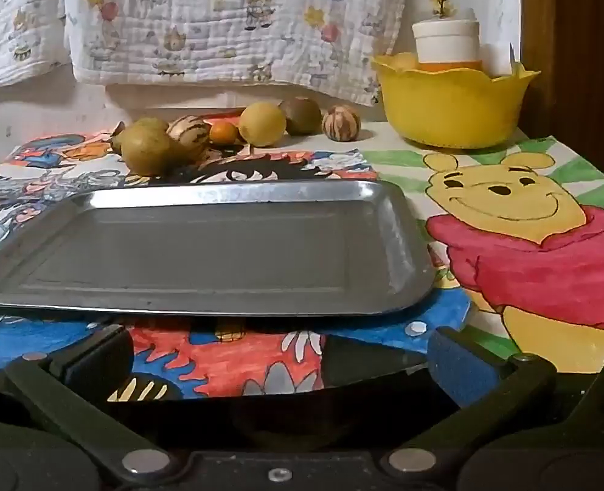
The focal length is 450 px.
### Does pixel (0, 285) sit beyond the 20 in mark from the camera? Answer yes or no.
No.

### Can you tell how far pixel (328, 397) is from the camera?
Around 7.3 in.

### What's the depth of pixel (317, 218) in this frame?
Around 13.7 in.

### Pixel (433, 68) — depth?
Around 19.2 in.

